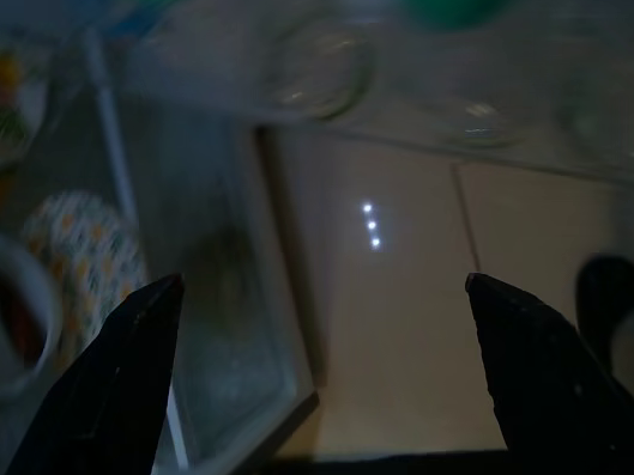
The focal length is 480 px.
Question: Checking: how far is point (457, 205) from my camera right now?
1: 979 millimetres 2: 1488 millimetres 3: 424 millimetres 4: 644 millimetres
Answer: 4

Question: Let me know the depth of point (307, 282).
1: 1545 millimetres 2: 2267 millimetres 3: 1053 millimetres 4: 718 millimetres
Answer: 4

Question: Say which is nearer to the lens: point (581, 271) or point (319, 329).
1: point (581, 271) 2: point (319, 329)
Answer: 1

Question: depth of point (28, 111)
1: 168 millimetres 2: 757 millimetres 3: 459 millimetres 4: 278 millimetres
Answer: 3

